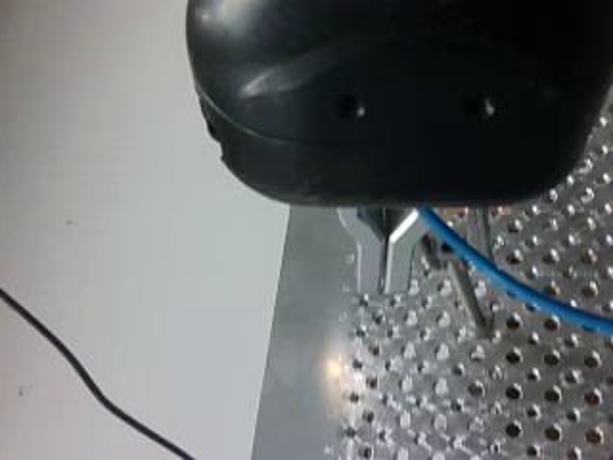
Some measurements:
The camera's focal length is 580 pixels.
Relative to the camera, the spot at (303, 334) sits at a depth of 14.6 inches.
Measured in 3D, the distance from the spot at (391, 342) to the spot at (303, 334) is 2.3 inches.
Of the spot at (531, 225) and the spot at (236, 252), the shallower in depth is the spot at (531, 225).
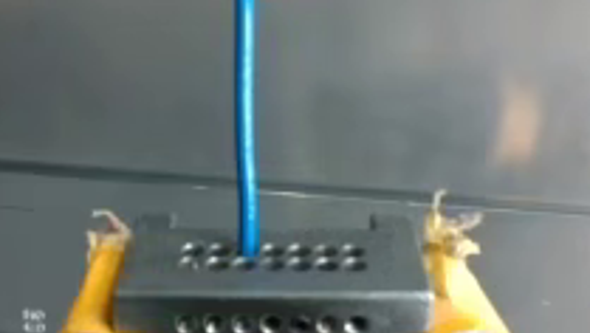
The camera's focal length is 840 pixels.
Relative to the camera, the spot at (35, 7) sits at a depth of 10.5 inches.
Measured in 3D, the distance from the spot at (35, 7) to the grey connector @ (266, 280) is 7.3 inches.
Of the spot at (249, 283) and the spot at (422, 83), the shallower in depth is the spot at (249, 283).
